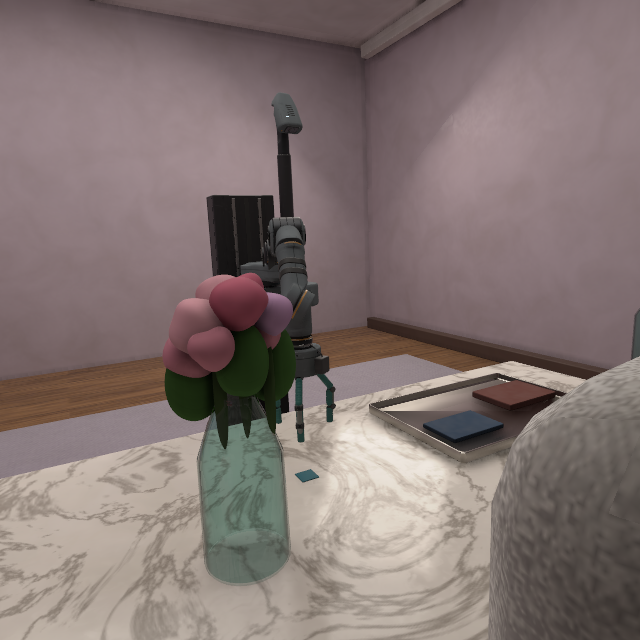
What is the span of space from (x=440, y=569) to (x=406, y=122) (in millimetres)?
4446

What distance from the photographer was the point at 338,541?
2.889ft

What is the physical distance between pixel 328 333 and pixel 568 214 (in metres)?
2.67

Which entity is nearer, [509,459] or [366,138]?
[509,459]

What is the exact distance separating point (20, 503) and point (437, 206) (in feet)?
12.98

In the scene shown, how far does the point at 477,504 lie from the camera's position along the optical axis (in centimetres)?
98.1

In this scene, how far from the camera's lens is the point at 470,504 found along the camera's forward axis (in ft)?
3.22

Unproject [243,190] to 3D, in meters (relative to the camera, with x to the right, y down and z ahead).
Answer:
(-0.748, -1.267, 4.560)

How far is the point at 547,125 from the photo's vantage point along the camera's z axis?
324.3 cm

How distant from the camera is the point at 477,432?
1.28m

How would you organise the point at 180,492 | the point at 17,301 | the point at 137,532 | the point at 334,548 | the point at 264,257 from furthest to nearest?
the point at 17,301
the point at 264,257
the point at 180,492
the point at 137,532
the point at 334,548

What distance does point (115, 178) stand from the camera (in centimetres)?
401.6

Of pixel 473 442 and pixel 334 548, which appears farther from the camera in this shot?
pixel 473 442

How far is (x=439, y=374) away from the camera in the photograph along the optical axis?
135.31 inches

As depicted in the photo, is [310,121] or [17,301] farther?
[310,121]

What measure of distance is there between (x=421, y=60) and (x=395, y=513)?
4357 millimetres

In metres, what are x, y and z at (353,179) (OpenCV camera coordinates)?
(0.368, -1.544, 5.123)

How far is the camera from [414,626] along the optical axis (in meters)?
0.68

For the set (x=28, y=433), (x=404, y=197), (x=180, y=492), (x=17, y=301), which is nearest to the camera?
(x=180, y=492)

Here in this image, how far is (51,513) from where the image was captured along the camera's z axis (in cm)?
101.4

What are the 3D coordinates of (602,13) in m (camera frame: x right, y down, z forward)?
(1.723, -1.869, 2.842)

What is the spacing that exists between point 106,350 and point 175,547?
3672mm

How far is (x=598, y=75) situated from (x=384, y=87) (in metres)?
2.30
